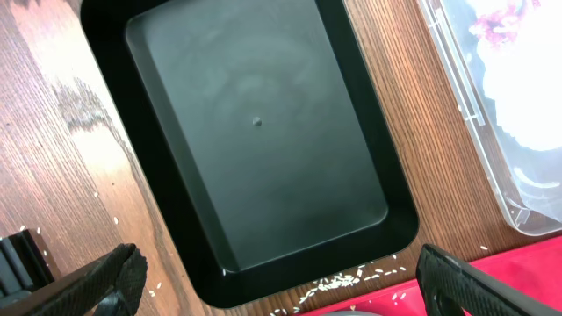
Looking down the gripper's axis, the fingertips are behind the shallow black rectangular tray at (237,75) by 188 mm.
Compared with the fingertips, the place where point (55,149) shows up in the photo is higher.
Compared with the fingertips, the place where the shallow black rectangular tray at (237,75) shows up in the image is higher.
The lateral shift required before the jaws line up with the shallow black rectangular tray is 39 mm left.
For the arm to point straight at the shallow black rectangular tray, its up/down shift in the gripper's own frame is 27 mm up.
